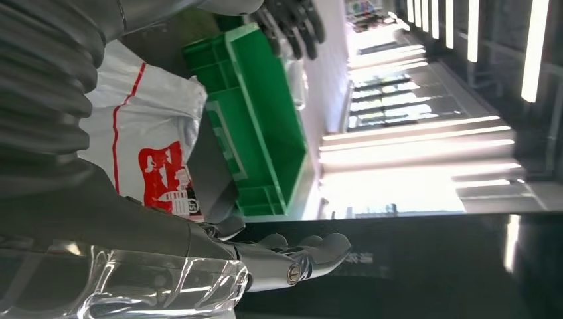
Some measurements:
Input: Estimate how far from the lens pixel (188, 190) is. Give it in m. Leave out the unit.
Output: 0.346
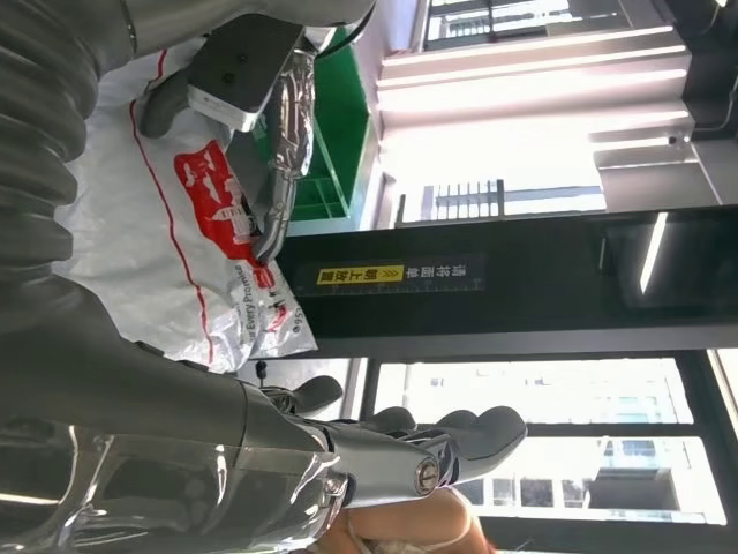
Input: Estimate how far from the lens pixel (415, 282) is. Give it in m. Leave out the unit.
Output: 0.503
